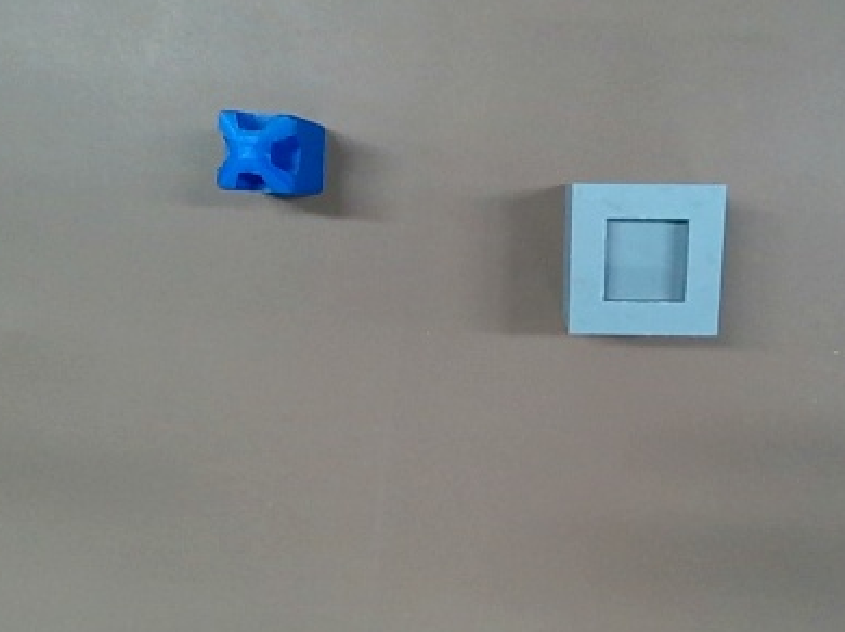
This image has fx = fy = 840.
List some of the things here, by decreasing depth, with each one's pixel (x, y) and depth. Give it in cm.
blue plastic block: [642, 258], 51.3 cm
blue plastic block: [274, 154], 49.3 cm

